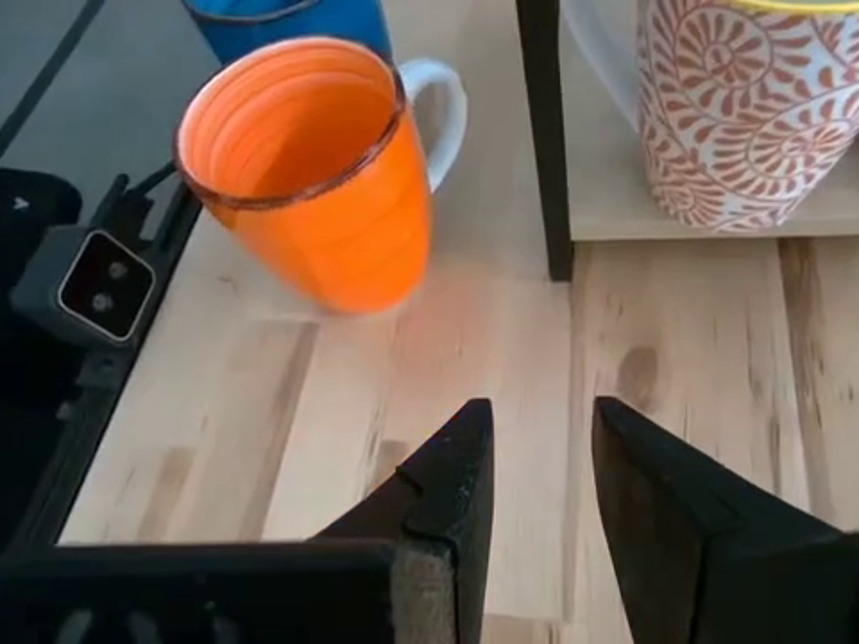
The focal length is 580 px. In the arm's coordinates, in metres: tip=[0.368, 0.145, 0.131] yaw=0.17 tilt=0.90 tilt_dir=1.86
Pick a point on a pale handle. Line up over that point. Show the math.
Pale handle: pixel (423, 72)
Spot straight below the gripper: (572, 553)
Error right in the image ≈ -0.048 m
Error up in the image ≈ 0.177 m
Image right, in the arm's axes = (cos(yaw), sin(yaw)) = (cos(0.17), sin(0.17)) = (0.986, 0.169)
Image up, in the arm's axes = (-sin(yaw), cos(yaw)) = (-0.169, 0.986)
Move = error right * image right + error up * image up = -0.048 * (0.986, 0.169) + 0.177 * (-0.169, 0.986) = (-0.077, 0.166) m
Goal = tip + move = (0.368, 0.145) + (-0.077, 0.166) = (0.291, 0.311) m
Distance to move = sqrt((-0.077)^2 + 0.166^2) = 0.183 m
Lined up already (within 0.02 m)? 0.183 >= 0.02, so no
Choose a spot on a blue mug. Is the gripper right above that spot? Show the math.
Blue mug: pixel (240, 27)
Spot straight below the gripper: (572, 553)
Error right in the image ≈ -0.128 m
Error up in the image ≈ 0.202 m
Image right, in the arm's axes = (cos(yaw), sin(yaw)) = (cos(0.17), sin(0.17)) = (0.986, 0.169)
Image up, in the arm's axes = (-sin(yaw), cos(yaw)) = (-0.169, 0.986)
Move = error right * image right + error up * image up = -0.128 * (0.986, 0.169) + 0.202 * (-0.169, 0.986) = (-0.160, 0.178) m
Goal = tip + move = (0.368, 0.145) + (-0.160, 0.178) = (0.208, 0.323) m
Distance to move = sqrt((-0.160)^2 + 0.178^2) = 0.239 m
Lined up (within 0.02 m)? 0.239 >= 0.02, so no
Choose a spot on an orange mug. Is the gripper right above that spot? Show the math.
Orange mug: pixel (312, 118)
Spot straight below the gripper: (572, 553)
Error right in the image ≈ -0.101 m
Error up in the image ≈ 0.169 m
Image right, in the arm's axes = (cos(yaw), sin(yaw)) = (cos(0.17), sin(0.17)) = (0.986, 0.169)
Image up, in the arm's axes = (-sin(yaw), cos(yaw)) = (-0.169, 0.986)
Move = error right * image right + error up * image up = -0.101 * (0.986, 0.169) + 0.169 * (-0.169, 0.986) = (-0.128, 0.150) m
Goal = tip + move = (0.368, 0.145) + (-0.128, 0.150) = (0.240, 0.295) m
Distance to move = sqrt((-0.128)^2 + 0.150^2) = 0.197 m
Lined up (within 0.02 m)? 0.197 >= 0.02, so no
